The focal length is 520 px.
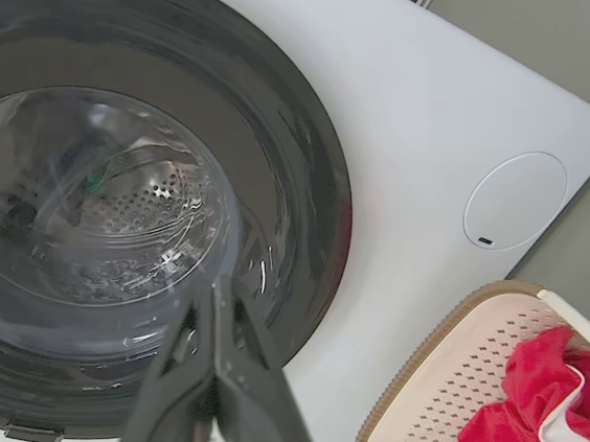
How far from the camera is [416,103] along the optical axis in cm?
45.1

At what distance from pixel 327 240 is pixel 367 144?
93 mm

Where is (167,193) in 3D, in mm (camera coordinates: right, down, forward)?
(-124, -26, 495)

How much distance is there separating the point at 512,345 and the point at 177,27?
0.412m

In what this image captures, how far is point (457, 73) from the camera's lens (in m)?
0.446

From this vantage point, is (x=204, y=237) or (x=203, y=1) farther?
(x=204, y=237)

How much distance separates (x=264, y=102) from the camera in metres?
0.398

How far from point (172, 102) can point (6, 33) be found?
126 millimetres

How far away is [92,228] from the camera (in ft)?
1.633

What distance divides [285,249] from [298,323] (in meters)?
0.088

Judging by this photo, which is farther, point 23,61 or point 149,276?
point 149,276

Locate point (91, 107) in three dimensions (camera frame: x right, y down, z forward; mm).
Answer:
(-174, -98, 421)

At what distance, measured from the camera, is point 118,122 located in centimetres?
43.9

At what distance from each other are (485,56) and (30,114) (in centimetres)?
38.2

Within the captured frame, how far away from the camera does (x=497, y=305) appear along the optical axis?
1.595ft

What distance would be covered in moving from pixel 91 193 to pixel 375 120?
27.1 centimetres

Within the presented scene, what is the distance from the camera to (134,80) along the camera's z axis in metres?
0.370

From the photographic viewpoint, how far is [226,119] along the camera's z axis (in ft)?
1.319

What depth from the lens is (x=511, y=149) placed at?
494 millimetres

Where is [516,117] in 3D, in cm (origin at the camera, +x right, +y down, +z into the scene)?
(18.9, -8.9, 47.8)
